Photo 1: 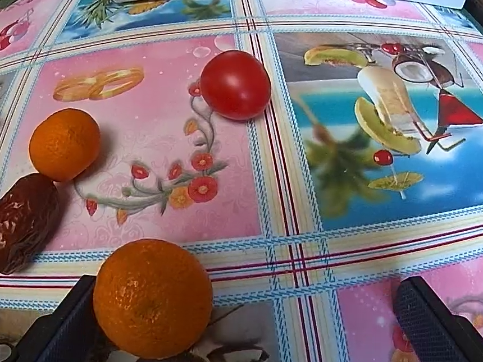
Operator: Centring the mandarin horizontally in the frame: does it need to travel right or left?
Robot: right
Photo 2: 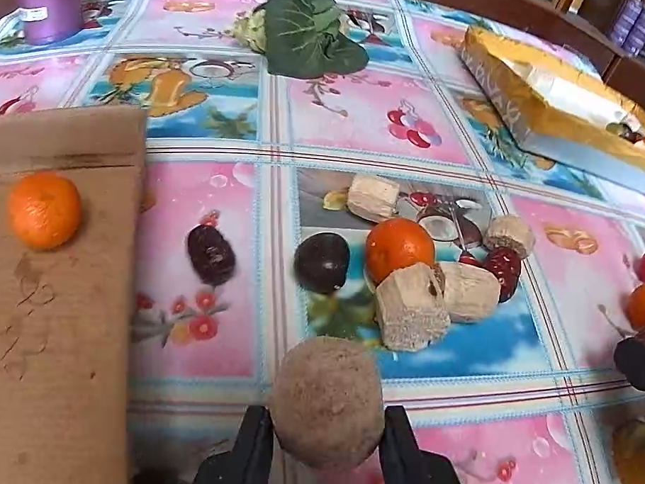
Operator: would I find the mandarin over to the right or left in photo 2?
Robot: left
